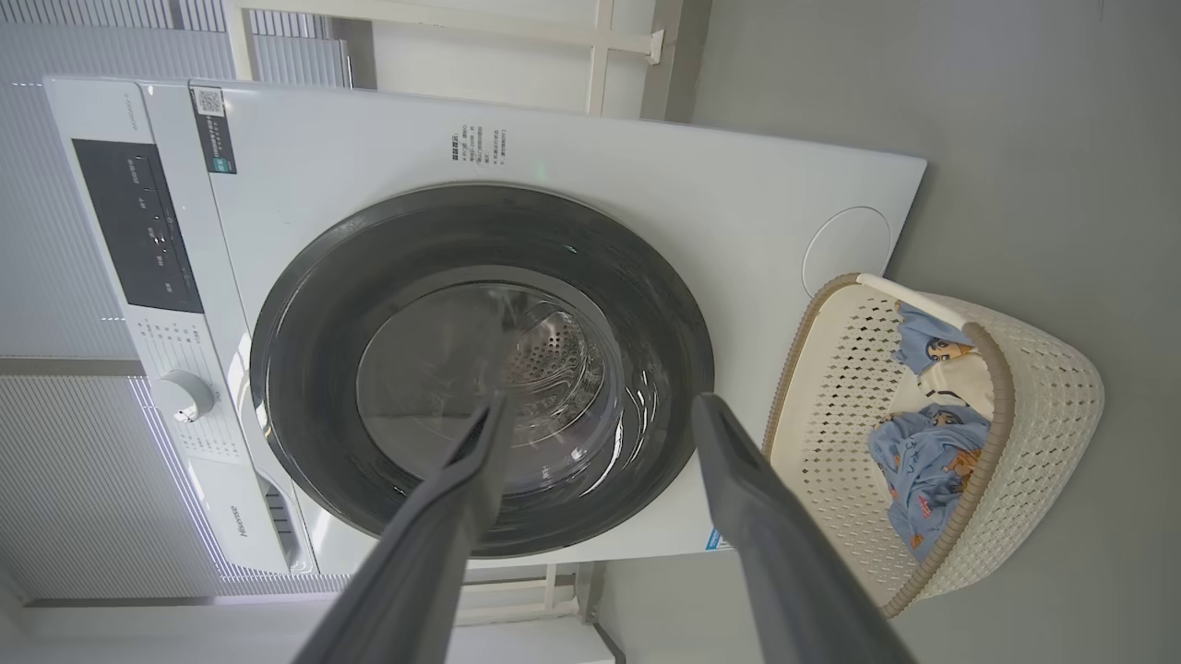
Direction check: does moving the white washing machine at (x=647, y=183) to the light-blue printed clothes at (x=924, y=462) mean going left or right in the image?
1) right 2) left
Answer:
1
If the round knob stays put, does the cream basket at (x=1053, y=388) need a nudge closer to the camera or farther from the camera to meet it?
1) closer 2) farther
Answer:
2
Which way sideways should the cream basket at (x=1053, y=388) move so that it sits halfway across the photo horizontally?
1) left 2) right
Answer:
1
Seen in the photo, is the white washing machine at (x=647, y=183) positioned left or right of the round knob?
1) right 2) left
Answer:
1
